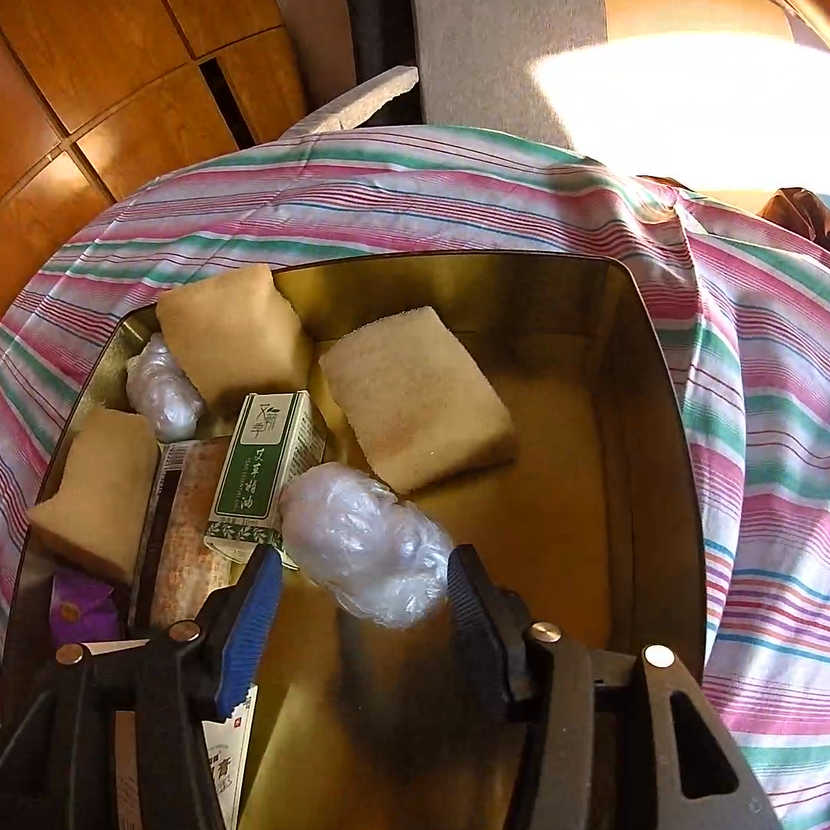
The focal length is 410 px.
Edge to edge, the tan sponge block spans 5.5 centimetres.
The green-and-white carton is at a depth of 15.6 centimetres.
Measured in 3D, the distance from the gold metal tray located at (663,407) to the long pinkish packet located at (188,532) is 19.3 centimetres.
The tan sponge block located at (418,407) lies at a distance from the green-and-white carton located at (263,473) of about 6.5 centimetres.
